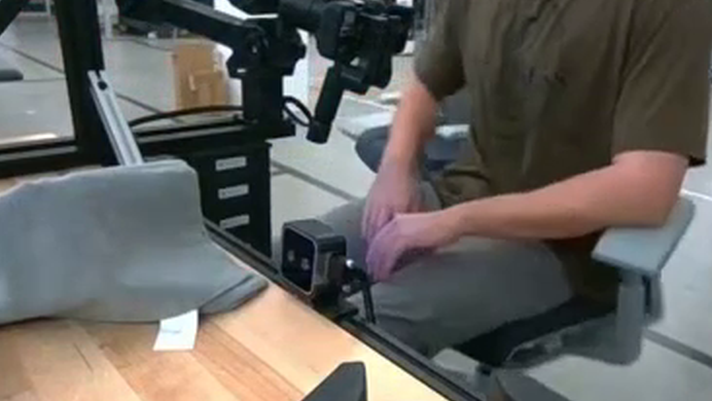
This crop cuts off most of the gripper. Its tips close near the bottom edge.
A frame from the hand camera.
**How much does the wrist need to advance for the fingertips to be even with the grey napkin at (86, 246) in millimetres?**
307 millimetres

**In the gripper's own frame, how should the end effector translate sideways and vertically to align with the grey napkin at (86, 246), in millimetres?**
203 millimetres to the left; 67 millimetres down

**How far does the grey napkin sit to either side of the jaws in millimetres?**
203 millimetres to the left

